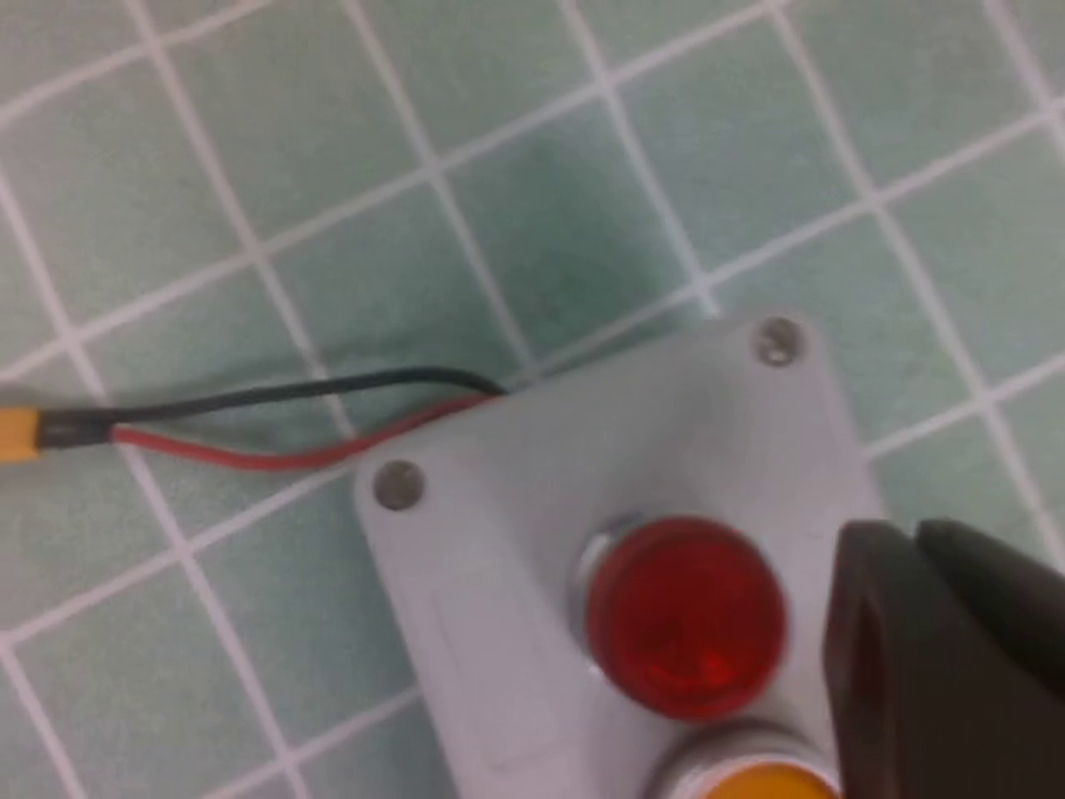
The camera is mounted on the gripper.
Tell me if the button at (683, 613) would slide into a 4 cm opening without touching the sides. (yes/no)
Yes.
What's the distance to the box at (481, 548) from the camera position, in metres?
About 0.142 m.
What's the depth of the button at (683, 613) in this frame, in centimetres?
About 12.7 cm.
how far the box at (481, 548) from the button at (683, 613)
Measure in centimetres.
About 3.0 cm.
